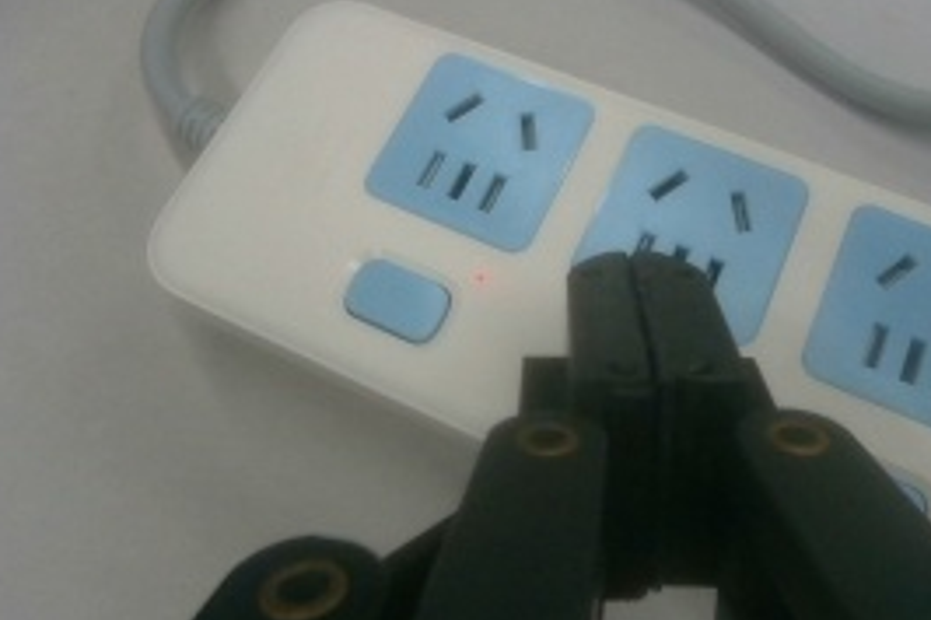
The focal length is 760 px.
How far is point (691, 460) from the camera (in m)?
0.078
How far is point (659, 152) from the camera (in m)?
0.142
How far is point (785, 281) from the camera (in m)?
0.131
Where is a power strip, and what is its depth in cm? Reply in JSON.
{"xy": [421, 169], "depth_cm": 14.2}
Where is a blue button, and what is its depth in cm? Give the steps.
Pixel: (397, 299)
Opposite edges: (355, 281), (441, 320)
Apparent size = √((441 - 355)² + (320 - 281)²) = 94 px
Real size ≈ 1.7 cm
Depth = focal length × real size / apparent size = 760 × 1.7 / 94 = 13.7 cm
